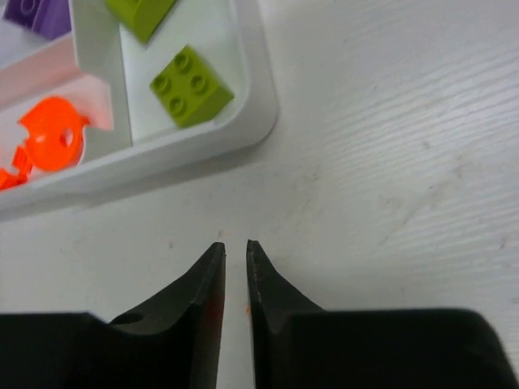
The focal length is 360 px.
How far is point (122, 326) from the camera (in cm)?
6.5
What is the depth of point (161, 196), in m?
0.22
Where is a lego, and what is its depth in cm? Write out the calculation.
Location: (189, 91)
Edges: (167, 111), (211, 71)
Size in pixels = sqrt((211 - 167)^2 + (111 - 71)^2) = 59 px
Real size ≈ 3.1 cm
Distance = focal length * real size / size in pixels = 360 * 3.1 / 59 = 18.9 cm
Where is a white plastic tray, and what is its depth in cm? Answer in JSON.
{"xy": [98, 66], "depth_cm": 20.3}
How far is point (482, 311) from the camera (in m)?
0.15
